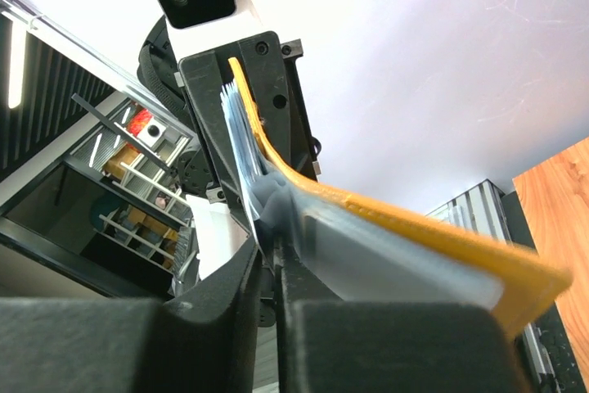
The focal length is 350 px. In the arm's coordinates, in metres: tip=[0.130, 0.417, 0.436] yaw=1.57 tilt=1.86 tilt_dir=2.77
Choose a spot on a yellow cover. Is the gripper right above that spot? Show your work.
Yellow cover: at (471, 251)
Going straight down, the gripper lands: below the image
Offset right in the image ≈ 0.056 m
Offset up in the image ≈ -0.059 m (measured parallel to the ground, though from here the point appears above the landing spot)
Image right, in the arm's axes = (cos(yaw), sin(yaw)) = (cos(1.57), sin(1.57)) = (0.001, 1.000)
Image up, in the arm's axes = (-sin(yaw), cos(yaw)) = (-1.000, 0.001)
Move = offset right × image right + offset up × image up = 0.056 × (0.001, 1.000) + (-0.059) × (-1.000, 0.001) = (0.059, 0.056) m
Target = tip + move = (0.130, 0.417) + (0.059, 0.056) = (0.189, 0.473) m
Distance to move = √(0.059² + 0.056²) = 0.081 m
Lined up (within 0.02 m)? 0.081 ≥ 0.02, so no
